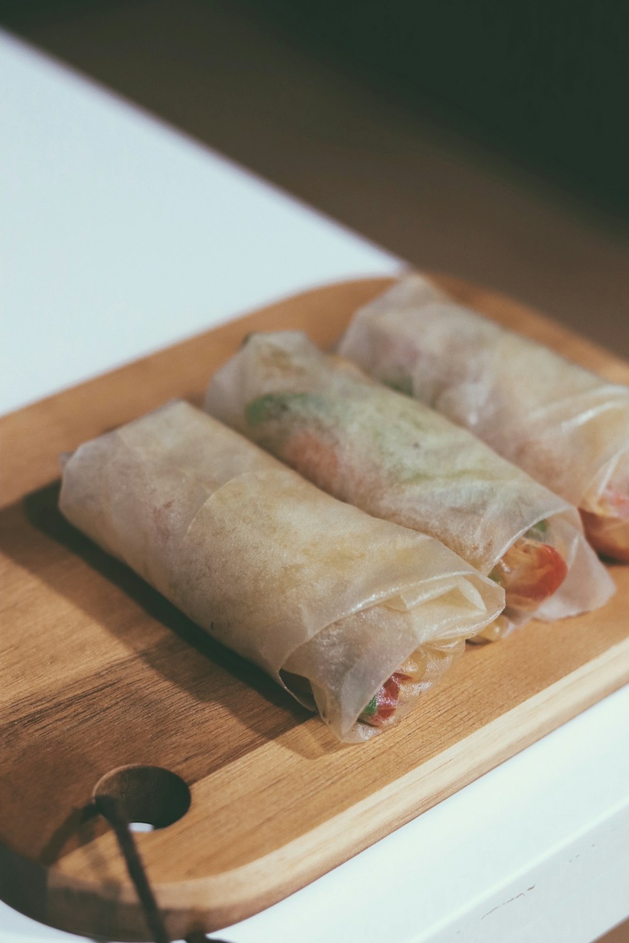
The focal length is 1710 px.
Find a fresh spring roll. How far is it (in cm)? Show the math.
Location: (278, 564)
Edges: (78, 451), (448, 662)
Span in the image = √((448 - 78)² + (662 - 451)²) = 426 px
Physical span ≈ 10.0 cm
Distance from the camera = focal length · physical span / span in the image = 1710 · 10.0 / 426 = 40.1 cm
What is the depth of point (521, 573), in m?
0.417
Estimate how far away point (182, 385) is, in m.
0.498
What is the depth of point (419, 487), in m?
0.429
